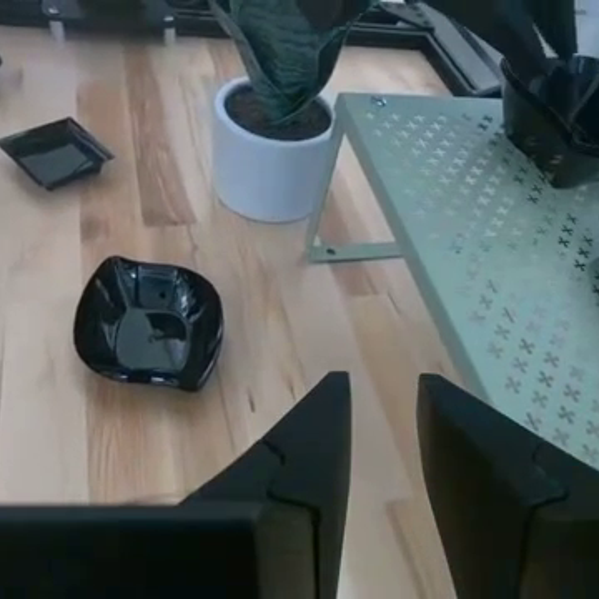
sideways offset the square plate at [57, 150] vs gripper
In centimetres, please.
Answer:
left 22.8 cm
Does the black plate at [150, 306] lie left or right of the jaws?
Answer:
left
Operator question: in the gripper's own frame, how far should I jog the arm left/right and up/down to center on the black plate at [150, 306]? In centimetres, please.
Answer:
left 12.6 cm, then down 6.3 cm
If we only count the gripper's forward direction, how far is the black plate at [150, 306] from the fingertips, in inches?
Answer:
8.6 in
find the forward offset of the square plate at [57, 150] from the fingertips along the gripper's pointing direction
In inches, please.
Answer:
13.4 in
